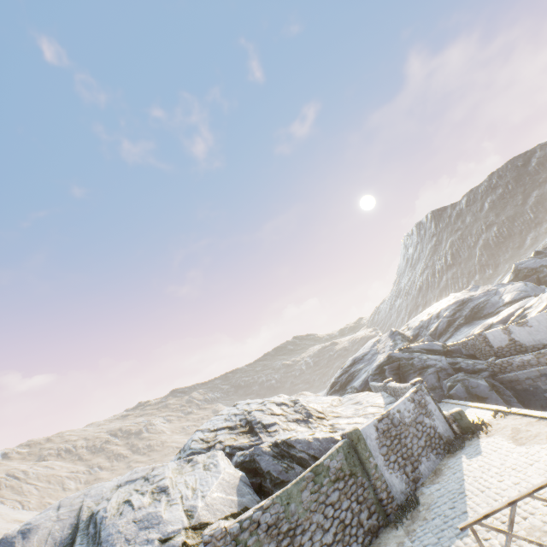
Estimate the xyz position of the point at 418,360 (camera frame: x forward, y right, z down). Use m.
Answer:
(23.81, 12.61, 7.55)

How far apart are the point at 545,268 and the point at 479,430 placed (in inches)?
1226

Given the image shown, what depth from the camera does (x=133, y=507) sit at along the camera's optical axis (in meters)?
10.2

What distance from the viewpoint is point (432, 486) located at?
1122cm

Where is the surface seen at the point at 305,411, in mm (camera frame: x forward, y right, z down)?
(19578, 2294, 9881)

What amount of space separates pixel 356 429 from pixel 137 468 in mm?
11153

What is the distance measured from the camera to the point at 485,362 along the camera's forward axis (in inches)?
868

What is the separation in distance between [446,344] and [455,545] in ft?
70.9

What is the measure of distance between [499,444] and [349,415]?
876 cm

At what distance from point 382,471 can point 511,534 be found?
5.36m

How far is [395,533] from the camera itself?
9.64 metres

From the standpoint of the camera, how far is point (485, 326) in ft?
85.4

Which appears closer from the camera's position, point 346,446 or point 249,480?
point 346,446

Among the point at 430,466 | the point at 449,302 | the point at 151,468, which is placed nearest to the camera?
the point at 430,466

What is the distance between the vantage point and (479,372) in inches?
842

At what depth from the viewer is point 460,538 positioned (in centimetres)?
811

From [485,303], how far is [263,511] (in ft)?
112

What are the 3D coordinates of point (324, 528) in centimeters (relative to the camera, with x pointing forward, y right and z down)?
(935, 174, 872)

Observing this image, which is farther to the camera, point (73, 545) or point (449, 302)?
point (449, 302)

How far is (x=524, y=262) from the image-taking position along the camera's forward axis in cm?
3597

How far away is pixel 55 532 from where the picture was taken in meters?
10.5

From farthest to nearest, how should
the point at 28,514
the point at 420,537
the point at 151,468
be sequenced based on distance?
1. the point at 28,514
2. the point at 151,468
3. the point at 420,537
